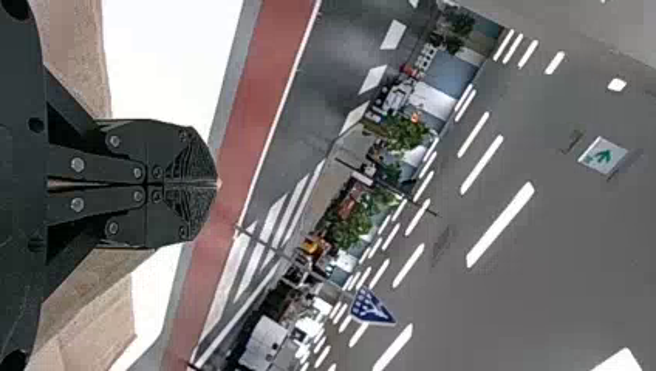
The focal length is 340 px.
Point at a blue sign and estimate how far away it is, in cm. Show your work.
Pixel: (373, 306)
Edges: (353, 300), (395, 321)
Size in pixels = sqrt((395 - 353)^2 + (321 - 300)^2) = 47 px
True size: about 47.2 cm
Distance = focal length * true size / size in pixels = 340 * 47.2 / 47 = 341.4 cm
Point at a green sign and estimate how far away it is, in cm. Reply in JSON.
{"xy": [602, 155], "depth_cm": 249.4}
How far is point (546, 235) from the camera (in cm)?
298.7
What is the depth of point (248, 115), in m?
2.68
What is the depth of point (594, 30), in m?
1.53
